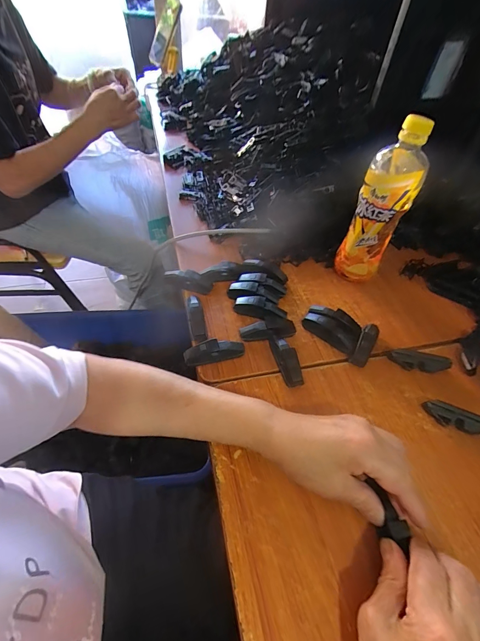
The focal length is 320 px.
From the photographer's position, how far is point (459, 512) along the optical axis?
31.7cm

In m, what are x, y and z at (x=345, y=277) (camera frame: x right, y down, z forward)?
(0.167, -0.069, 0.516)

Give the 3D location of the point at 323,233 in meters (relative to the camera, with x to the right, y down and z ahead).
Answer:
(0.141, -0.146, 0.548)

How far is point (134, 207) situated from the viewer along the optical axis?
0.88m

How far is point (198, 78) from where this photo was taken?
0.95 meters

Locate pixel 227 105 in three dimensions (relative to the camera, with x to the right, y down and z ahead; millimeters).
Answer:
(-32, -540, 816)

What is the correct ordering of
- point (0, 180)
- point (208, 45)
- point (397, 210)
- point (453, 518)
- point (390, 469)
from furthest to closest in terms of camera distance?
point (208, 45)
point (0, 180)
point (397, 210)
point (453, 518)
point (390, 469)

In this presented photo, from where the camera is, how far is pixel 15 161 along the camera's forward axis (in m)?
0.61

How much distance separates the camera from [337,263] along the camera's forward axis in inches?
20.28

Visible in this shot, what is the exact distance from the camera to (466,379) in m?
0.41

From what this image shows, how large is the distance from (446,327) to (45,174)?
81.6cm

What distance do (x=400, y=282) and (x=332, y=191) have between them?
7.57 inches

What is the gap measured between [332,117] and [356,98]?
0.08 meters

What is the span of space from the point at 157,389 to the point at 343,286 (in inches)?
13.07

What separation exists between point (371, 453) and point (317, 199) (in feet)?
1.43

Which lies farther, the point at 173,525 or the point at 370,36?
the point at 370,36

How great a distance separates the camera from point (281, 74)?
73.0cm

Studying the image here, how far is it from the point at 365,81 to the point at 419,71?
0.319 ft

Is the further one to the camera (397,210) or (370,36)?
(370,36)

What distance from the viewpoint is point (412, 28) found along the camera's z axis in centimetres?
52.7

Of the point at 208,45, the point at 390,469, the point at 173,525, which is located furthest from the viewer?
the point at 208,45

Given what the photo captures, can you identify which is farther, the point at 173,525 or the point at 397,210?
the point at 397,210

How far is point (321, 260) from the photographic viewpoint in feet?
1.79
